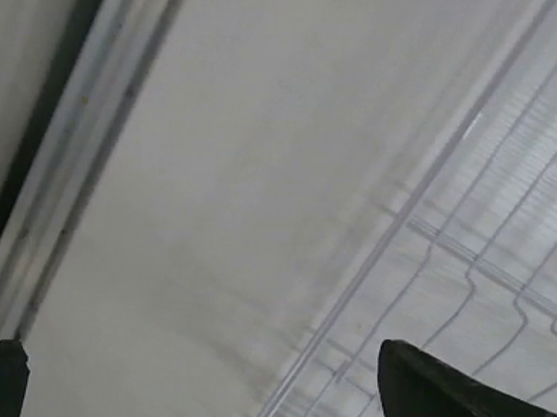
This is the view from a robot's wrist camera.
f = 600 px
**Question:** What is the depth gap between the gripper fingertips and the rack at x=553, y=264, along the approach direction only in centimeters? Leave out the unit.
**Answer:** 16.3

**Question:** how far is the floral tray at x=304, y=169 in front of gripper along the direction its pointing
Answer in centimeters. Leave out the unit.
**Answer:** not in the image

